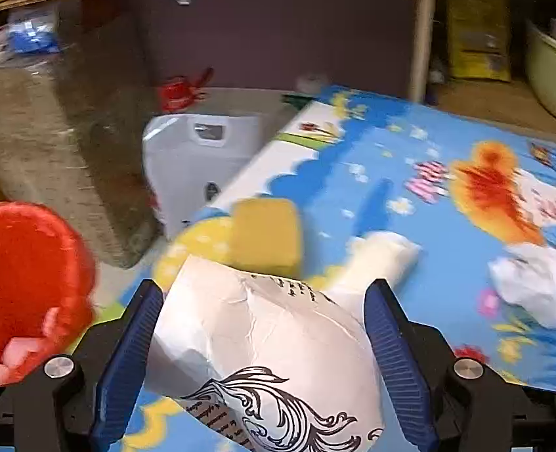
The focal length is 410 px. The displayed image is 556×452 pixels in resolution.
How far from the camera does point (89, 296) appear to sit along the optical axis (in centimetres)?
30.7

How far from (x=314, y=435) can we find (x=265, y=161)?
327 millimetres

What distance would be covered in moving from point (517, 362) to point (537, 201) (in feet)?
0.601

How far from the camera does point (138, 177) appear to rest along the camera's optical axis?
91.8 centimetres

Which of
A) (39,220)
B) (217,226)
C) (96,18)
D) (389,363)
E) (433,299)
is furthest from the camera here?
(96,18)

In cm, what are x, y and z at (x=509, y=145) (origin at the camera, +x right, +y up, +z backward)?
(26.9, 8.7, -40.7)

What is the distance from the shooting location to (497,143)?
40.8 cm

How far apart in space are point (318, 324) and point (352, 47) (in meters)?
0.765

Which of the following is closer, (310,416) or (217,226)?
(310,416)

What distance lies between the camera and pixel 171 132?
720mm

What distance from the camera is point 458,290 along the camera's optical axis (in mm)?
283

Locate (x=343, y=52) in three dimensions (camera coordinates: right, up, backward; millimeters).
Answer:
(137, 351, -766)

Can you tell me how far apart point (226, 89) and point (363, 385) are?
0.839m

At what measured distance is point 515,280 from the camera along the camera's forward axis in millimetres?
254

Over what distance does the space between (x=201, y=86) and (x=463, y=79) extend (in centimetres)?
47.6

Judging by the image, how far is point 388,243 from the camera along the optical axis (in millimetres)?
283

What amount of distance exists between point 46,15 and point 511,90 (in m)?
0.807

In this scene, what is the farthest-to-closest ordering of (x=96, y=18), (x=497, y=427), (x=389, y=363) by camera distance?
(x=96, y=18)
(x=389, y=363)
(x=497, y=427)

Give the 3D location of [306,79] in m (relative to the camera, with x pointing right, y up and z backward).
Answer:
(0.053, 0.260, -0.692)

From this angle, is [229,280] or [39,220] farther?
[39,220]

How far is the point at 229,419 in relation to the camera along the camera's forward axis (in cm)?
9.9

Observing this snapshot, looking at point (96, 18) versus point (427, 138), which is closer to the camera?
point (427, 138)

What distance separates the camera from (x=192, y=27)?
2.630ft
